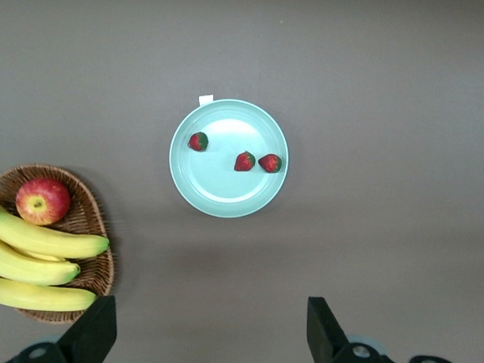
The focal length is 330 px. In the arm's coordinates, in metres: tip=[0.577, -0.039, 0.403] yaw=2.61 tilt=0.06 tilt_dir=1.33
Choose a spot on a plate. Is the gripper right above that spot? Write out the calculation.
Plate: pixel (223, 190)
Where the gripper would land: (223, 184)
Gap right in the picture ≈ 0.000 m
Gap up in the picture ≈ -0.009 m
Picture right, in the arm's axes = (cos(yaw), sin(yaw)) = (cos(2.61), sin(2.61)) = (-0.862, 0.507)
Picture up, in the arm's axes = (-sin(yaw), cos(yaw)) = (-0.507, -0.862)
Move = gap right · picture right + gap up · picture up = 0.000 · (-0.862, 0.507) + (-0.009) · (-0.507, -0.862) = (0.005, 0.008) m
Target = tip + move = (0.577, -0.039) + (0.005, 0.008) = (0.582, -0.031) m
Distance to move = √(0.005² + 0.008²) = 0.009 m
Lined up (within 0.02 m)? 0.009 < 0.02, so yes
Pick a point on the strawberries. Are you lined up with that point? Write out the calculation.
Strawberries: pixel (198, 141)
Where the gripper would land: (223, 184)
Gap right in the picture ≈ -0.038 m
Gap up in the picture ≈ 0.075 m
Picture right, in the arm's axes = (cos(yaw), sin(yaw)) = (cos(2.61), sin(2.61)) = (-0.862, 0.507)
Picture up, in the arm's axes = (-sin(yaw), cos(yaw)) = (-0.507, -0.862)
Move = gap right · picture right + gap up · picture up = -0.038 · (-0.862, 0.507) + 0.075 · (-0.507, -0.862) = (-0.005, -0.084) m
Target = tip + move = (0.577, -0.039) + (-0.005, -0.084) = (0.572, -0.123) m
Distance to move = √((-0.005)² + (-0.084)²) = 0.084 m
Lined up (within 0.02 m)? 0.084 ≥ 0.02, so no
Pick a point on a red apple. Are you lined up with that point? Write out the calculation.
Red apple: pixel (43, 201)
Where the gripper would land: (223, 184)
Gap right in the picture ≈ -0.282 m
Gap up in the picture ≈ -0.013 m
Picture right, in the arm's axes = (cos(yaw), sin(yaw)) = (cos(2.61), sin(2.61)) = (-0.862, 0.507)
Picture up, in the arm's axes = (-sin(yaw), cos(yaw)) = (-0.507, -0.862)
Move = gap right · picture right + gap up · picture up = -0.282 · (-0.862, 0.507) + (-0.013) · (-0.507, -0.862) = (0.250, -0.132) m
Target = tip + move = (0.577, -0.039) + (0.250, -0.132) = (0.827, -0.171) m
Distance to move = √(0.250² + (-0.132)²) = 0.283 m
Lined up (within 0.02 m)? 0.283 ≥ 0.02, so no
